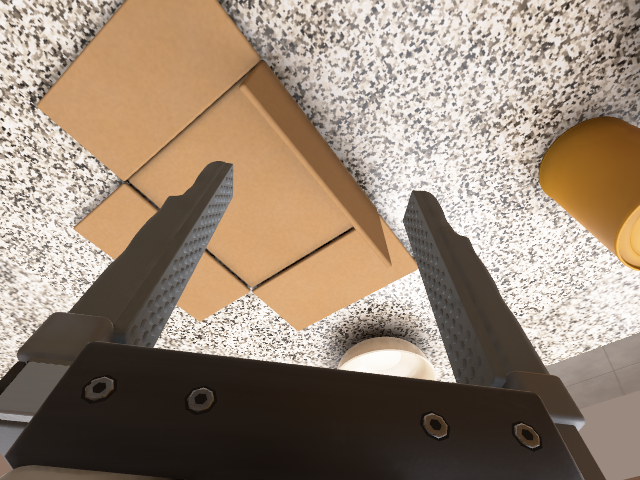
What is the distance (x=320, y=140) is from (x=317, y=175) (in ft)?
0.30

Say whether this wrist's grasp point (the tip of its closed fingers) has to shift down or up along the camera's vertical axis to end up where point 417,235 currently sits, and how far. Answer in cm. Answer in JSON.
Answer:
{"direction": "down", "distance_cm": 2.0}

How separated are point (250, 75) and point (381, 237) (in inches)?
8.10

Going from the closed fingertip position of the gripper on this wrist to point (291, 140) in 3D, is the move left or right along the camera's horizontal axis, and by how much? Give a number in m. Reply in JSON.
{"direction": "left", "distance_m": 0.024}

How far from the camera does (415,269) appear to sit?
0.50 metres

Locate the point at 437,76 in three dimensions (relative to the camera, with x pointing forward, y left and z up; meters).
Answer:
(0.370, -0.121, 0.169)

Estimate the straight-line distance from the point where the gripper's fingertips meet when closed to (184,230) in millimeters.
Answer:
73

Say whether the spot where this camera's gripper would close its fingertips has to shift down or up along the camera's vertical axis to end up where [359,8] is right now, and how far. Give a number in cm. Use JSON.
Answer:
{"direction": "up", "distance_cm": 19.5}

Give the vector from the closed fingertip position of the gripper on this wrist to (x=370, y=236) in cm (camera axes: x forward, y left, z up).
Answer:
(18.5, -4.9, -1.8)

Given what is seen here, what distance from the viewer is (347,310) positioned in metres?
0.57

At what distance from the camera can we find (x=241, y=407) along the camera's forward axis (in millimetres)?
55

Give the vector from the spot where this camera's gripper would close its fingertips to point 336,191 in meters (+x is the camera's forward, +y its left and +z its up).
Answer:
(0.164, -0.015, 0.023)

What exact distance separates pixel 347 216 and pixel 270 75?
6.17 inches

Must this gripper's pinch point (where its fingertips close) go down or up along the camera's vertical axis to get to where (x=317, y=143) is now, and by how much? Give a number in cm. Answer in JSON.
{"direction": "up", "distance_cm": 7.7}

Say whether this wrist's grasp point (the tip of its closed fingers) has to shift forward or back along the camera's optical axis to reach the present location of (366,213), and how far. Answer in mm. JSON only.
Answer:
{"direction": "forward", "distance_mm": 224}

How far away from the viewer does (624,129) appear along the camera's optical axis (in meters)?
0.36

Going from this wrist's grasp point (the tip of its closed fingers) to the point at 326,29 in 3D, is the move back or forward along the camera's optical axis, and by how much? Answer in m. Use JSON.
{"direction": "forward", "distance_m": 0.179}

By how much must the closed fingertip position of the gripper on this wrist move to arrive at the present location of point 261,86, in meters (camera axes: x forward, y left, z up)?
(0.135, 0.050, 0.107)

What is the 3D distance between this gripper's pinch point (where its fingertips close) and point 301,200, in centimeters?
28.2

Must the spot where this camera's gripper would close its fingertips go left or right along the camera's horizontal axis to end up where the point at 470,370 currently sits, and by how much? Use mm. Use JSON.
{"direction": "right", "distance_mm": 37}
